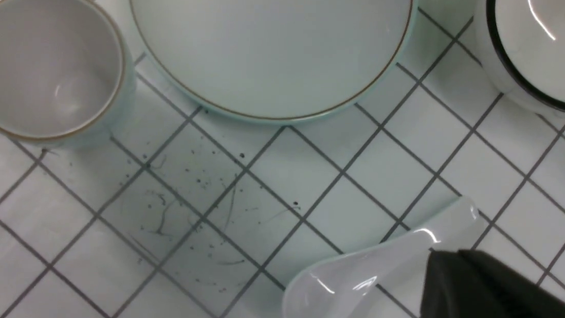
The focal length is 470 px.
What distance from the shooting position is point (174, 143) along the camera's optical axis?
29.0 centimetres

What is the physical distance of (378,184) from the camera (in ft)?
0.98

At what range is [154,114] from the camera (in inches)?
11.47

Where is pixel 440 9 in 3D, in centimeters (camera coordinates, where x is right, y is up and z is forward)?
(10.8, 10.3, 32.1)

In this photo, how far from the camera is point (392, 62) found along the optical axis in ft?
0.97

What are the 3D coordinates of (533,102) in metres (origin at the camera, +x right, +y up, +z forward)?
(0.145, 0.033, 0.270)

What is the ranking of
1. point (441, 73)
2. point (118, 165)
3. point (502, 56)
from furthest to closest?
point (441, 73), point (118, 165), point (502, 56)

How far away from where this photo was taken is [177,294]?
0.910ft

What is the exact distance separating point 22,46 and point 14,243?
0.11 meters

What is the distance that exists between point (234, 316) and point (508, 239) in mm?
183

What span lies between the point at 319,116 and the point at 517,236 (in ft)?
0.51

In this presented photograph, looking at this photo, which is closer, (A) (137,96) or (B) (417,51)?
(A) (137,96)

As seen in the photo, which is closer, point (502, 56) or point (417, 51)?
point (502, 56)

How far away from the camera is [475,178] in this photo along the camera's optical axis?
0.31m

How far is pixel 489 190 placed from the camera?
0.31 m

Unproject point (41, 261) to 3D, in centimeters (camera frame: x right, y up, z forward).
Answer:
(-14.0, -6.0, 27.3)

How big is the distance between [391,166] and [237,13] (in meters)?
0.14

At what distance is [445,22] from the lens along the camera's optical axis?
0.32m

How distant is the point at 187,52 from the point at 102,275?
0.465 feet

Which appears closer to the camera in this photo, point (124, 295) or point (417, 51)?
point (124, 295)

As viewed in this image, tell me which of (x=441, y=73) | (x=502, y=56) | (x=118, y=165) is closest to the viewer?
(x=502, y=56)

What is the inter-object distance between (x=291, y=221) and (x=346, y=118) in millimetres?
76

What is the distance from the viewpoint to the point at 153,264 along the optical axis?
0.914ft
